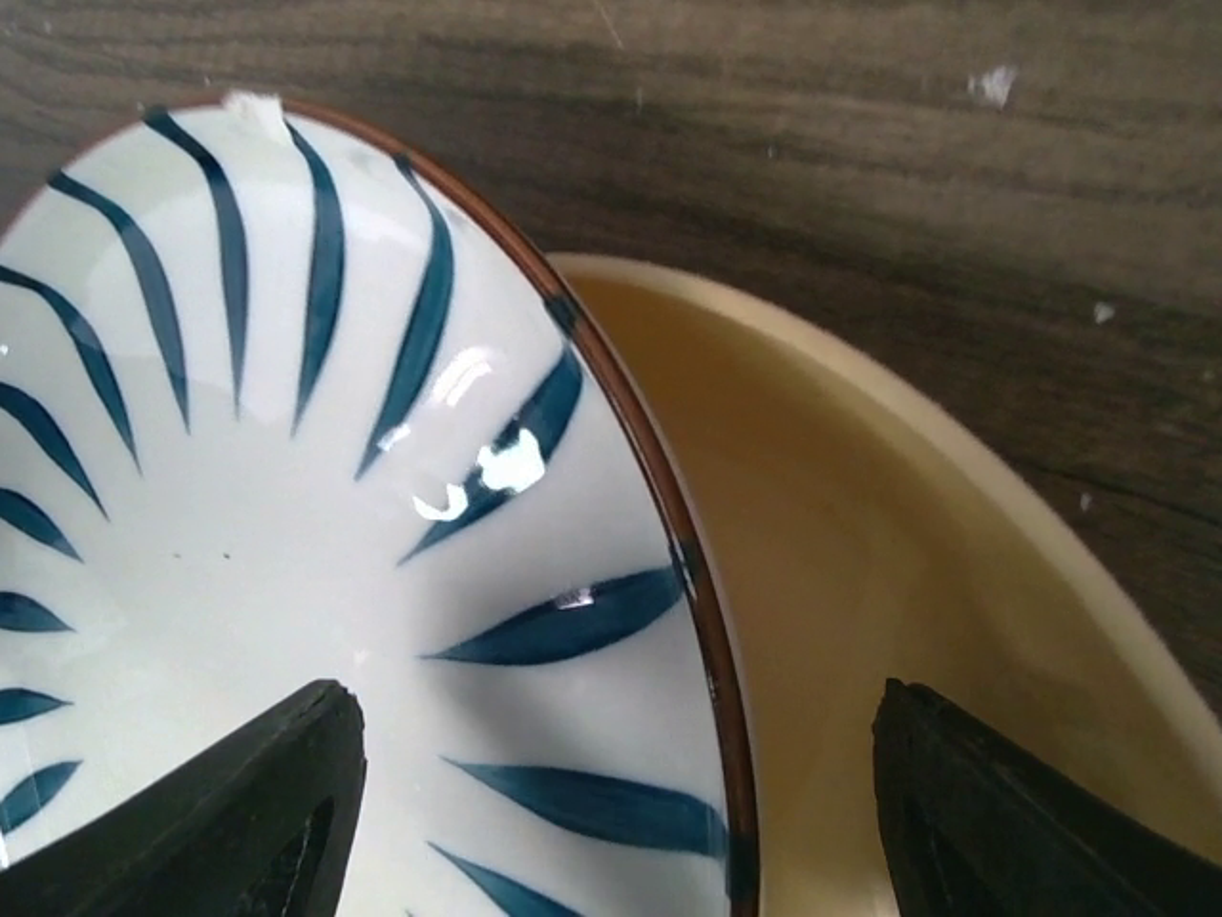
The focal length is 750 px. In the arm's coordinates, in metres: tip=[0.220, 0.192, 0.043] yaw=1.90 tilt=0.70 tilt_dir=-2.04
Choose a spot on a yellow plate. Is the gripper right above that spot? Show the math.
Yellow plate: at (898, 533)
Going straight down, the gripper lands at: (717, 674)
Offset right in the image ~ 0.028 m
Offset up in the image ~ 0.024 m
Image right, in the arm's axes = (cos(yaw), sin(yaw)) = (cos(1.90), sin(1.90)) = (-0.323, 0.946)
Image up, in the arm's axes = (-sin(yaw), cos(yaw)) = (-0.946, -0.323)
Move = offset right * image right + offset up * image up = 0.028 * (-0.323, 0.946) + 0.024 * (-0.946, -0.323) = (-0.032, 0.019) m
New position = tip + move = (0.220, 0.192) + (-0.032, 0.019) = (0.188, 0.211) m
Distance to move = sqrt((-0.032)**2 + 0.019**2) = 0.037 m
Lined up (within 0.02 m)? 0.037 >= 0.02, so no
